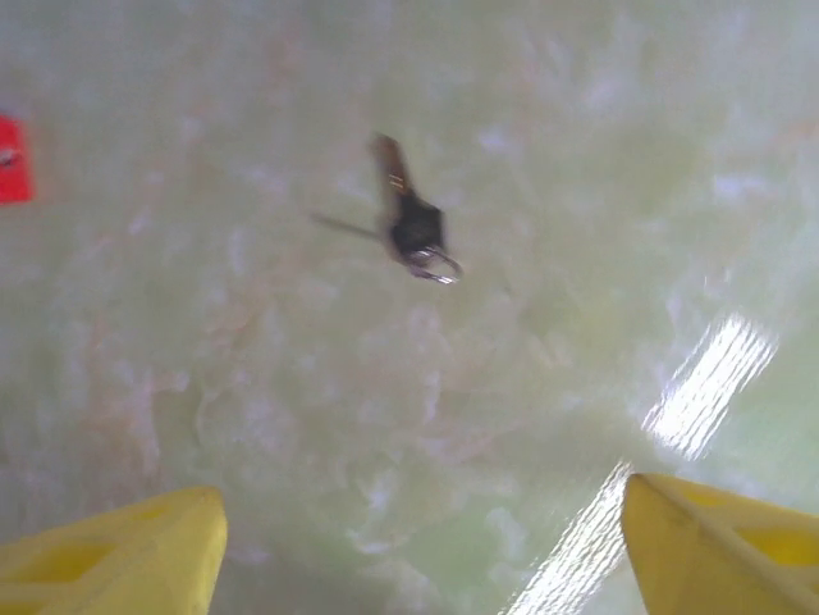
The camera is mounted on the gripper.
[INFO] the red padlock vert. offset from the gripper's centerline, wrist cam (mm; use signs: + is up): 21
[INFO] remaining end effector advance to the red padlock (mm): 173
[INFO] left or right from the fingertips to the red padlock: left
